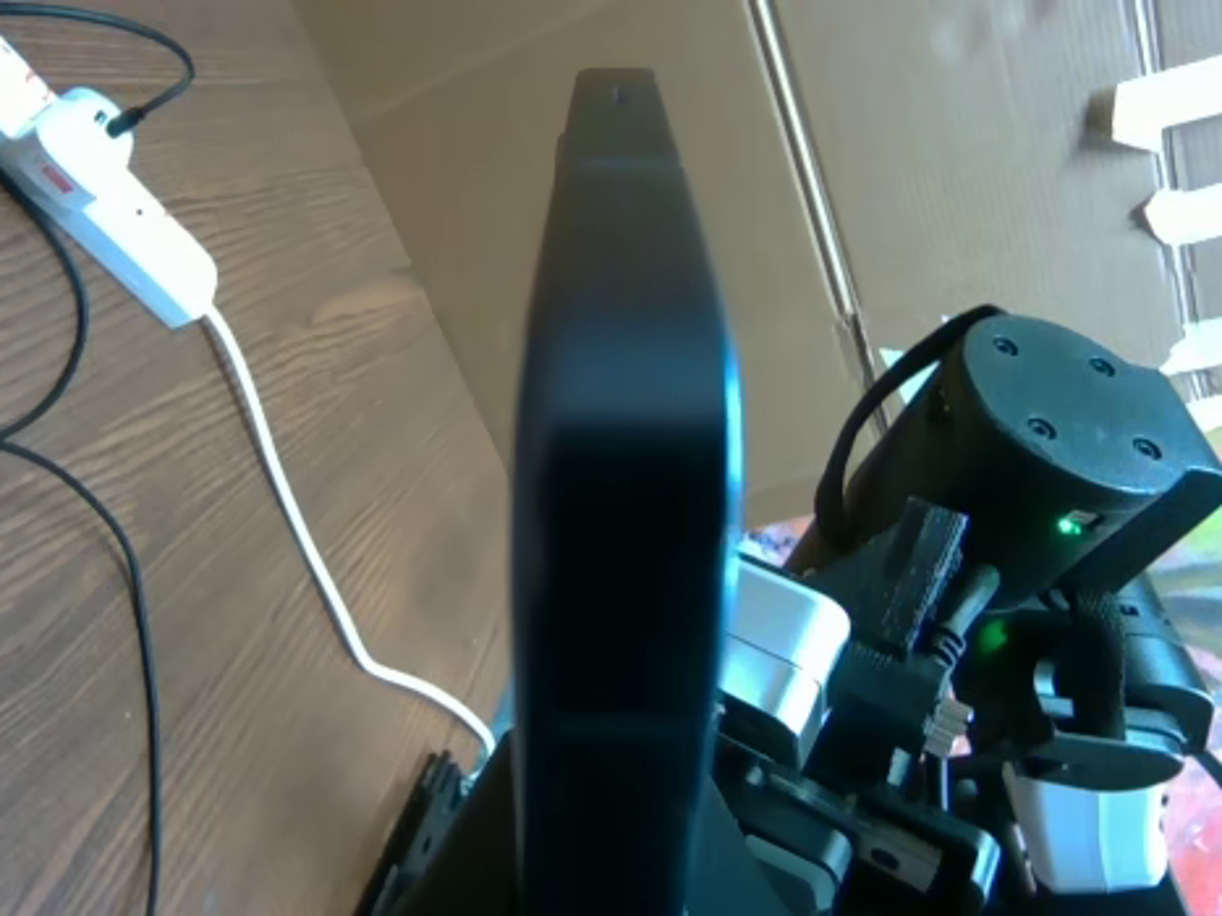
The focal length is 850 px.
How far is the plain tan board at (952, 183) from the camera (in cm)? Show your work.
Actual span ≈ 31.2 cm
Edges: (828, 183), (1155, 183)
Span in pixels = 1155 − 828 = 327 px
Distance from the camera = focal length × actual span ÷ span in pixels = 850 × 31.2 ÷ 327 = 81.1 cm
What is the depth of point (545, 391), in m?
0.047
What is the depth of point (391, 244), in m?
0.947
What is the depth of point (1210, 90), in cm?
78.4
